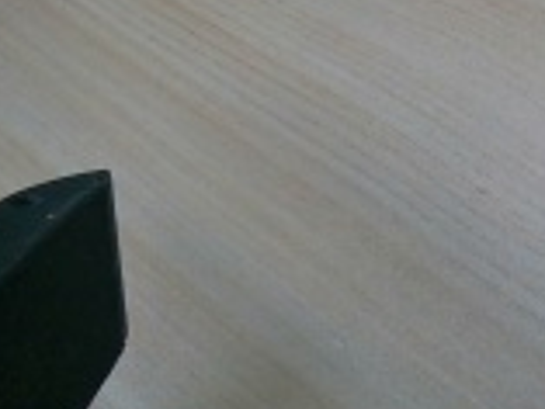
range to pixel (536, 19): 13.8cm
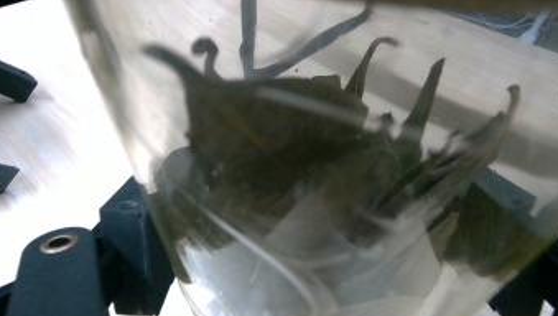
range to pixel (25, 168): 23.9cm
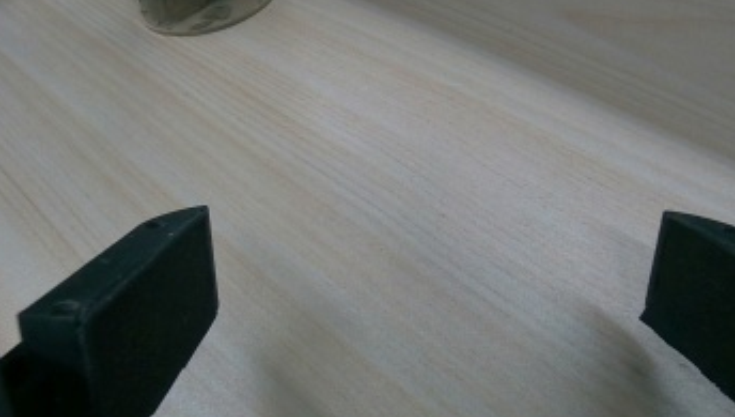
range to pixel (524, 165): 12.9cm
